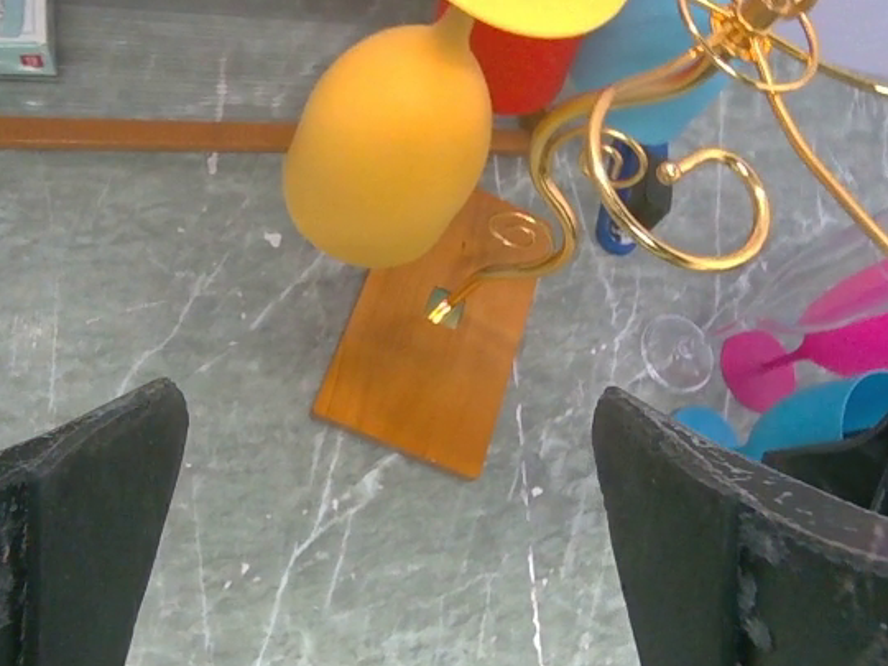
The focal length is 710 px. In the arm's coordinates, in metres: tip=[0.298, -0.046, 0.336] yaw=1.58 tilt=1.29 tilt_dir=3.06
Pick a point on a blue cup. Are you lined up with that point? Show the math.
Blue cup: at (831, 410)
Where the gripper would land if it went straight down: (247, 523)
Error right in the picture ≈ 0.309 m
Error up in the picture ≈ 0.059 m
Picture right, in the arm's axes = (cos(yaw), sin(yaw)) = (cos(1.58), sin(1.58)) = (-0.009, 1.000)
Picture up, in the arm's axes = (-sin(yaw), cos(yaw)) = (-1.000, -0.009)
Move = error right × picture right + error up × picture up = 0.309 × (-0.009, 1.000) + 0.059 × (-1.000, -0.009) = (-0.062, 0.308) m
New position = tip + move = (0.298, -0.046) + (-0.062, 0.308) = (0.236, 0.262) m
Distance to move = √((-0.062)² + 0.308²) = 0.314 m
Lined up (within 0.02 m)? 0.314 ≥ 0.02, so no
